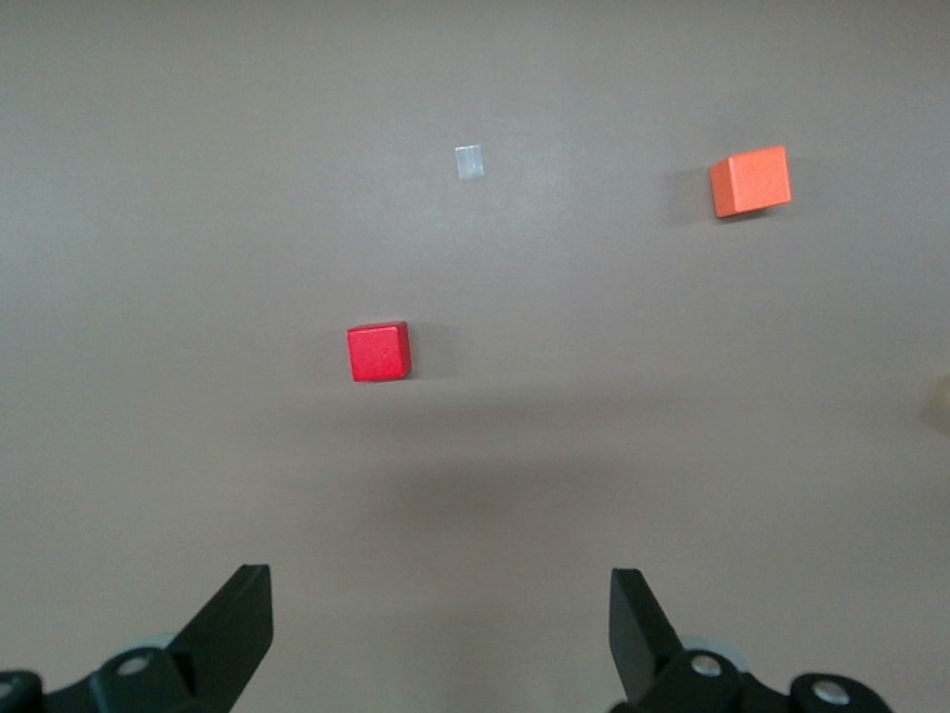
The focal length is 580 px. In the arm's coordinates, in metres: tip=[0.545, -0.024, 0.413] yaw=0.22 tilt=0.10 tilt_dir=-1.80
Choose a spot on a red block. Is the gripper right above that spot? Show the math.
Red block: pixel (380, 357)
Going straight down, the gripper lands at: (487, 352)
Offset right in the image ≈ -0.097 m
Offset up in the image ≈ 0.004 m
Image right, in the arm's axes = (cos(yaw), sin(yaw)) = (cos(0.22), sin(0.22)) = (0.976, 0.218)
Image up, in the arm's axes = (-sin(yaw), cos(yaw)) = (-0.218, 0.976)
Move = offset right · image right + offset up · image up = -0.097 · (0.976, 0.218) + 0.004 · (-0.218, 0.976) = (-0.096, -0.017) m
Goal = tip + move = (0.545, -0.024) + (-0.096, -0.017) = (0.449, -0.041) m
Length of the move = √((-0.096)² + (-0.017)²) = 0.097 m
Lined up (within 0.02 m)? 0.097 ≥ 0.02, so no
